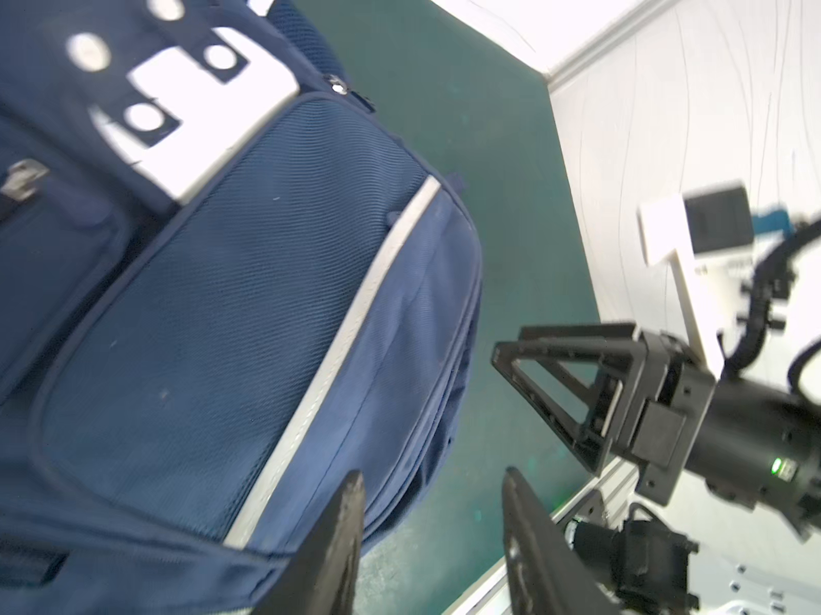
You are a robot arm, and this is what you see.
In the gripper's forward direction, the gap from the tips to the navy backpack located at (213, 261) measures 0.101 metres.
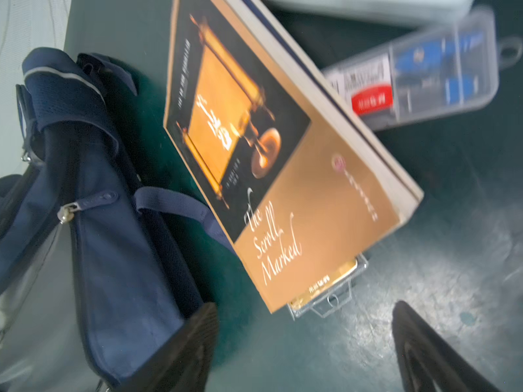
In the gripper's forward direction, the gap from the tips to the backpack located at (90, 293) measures 0.081 metres.
